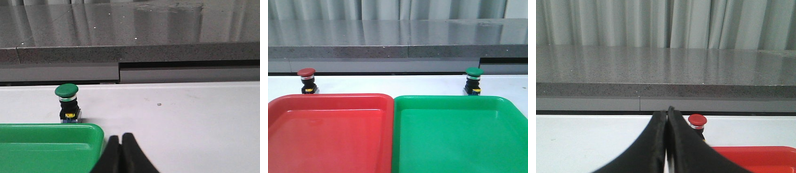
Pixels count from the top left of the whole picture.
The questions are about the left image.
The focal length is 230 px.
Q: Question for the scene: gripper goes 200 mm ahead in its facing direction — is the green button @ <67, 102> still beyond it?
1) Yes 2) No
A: 1
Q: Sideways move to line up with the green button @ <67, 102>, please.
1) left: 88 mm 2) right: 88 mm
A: 1
